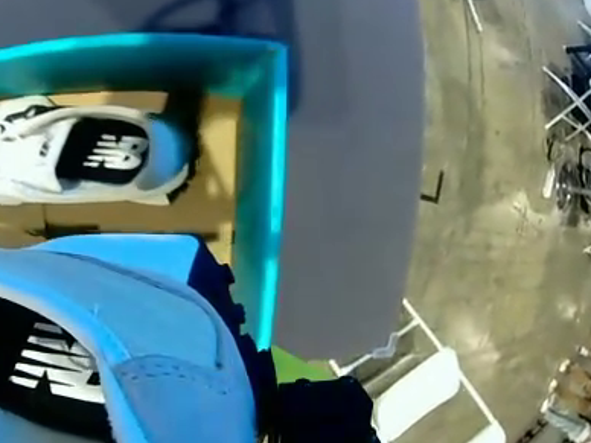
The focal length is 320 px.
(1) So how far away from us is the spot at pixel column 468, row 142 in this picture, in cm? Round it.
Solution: 140 cm
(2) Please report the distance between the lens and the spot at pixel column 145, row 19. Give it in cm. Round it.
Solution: 26 cm
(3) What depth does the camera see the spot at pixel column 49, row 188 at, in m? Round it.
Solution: 0.18 m
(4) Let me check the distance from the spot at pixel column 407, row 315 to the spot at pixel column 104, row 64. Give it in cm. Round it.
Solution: 154 cm
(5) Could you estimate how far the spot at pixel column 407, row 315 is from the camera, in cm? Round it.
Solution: 145 cm
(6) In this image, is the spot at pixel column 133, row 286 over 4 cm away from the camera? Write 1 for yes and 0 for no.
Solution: 1
